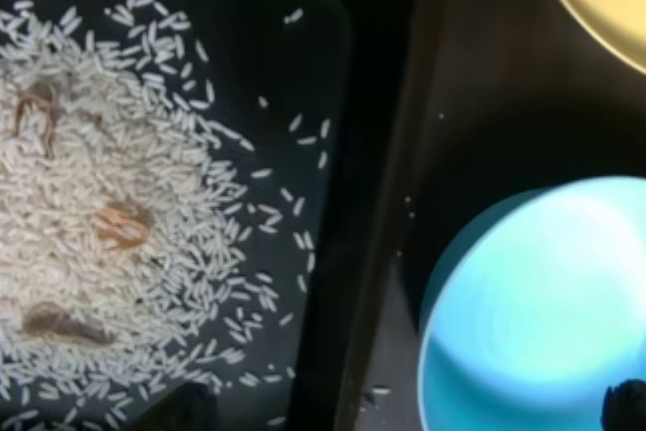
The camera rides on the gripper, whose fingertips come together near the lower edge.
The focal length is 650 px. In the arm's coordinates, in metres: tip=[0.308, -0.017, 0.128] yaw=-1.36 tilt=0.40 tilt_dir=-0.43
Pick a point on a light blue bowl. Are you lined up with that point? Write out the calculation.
Light blue bowl: at (592, 293)
Spot straight below the gripper: (310, 230)
Error right in the image: about 0.106 m
Error up in the image: about -0.029 m
Image right, in the arm's axes = (cos(yaw), sin(yaw)) = (cos(-1.36), sin(-1.36)) = (0.209, -0.978)
Image up, in the arm's axes = (-sin(yaw), cos(yaw)) = (0.978, 0.209)
Move = error right * image right + error up * image up = 0.106 * (0.209, -0.978) + (-0.029) * (0.978, 0.209) = (-0.006, -0.110) m
Goal = tip + move = (0.308, -0.017) + (-0.006, -0.110) = (0.302, -0.127) m
Distance to move = sqrt((-0.006)^2 + (-0.110)^2) = 0.110 m
Lined up (within 0.02 m)? 0.110 >= 0.02, so no
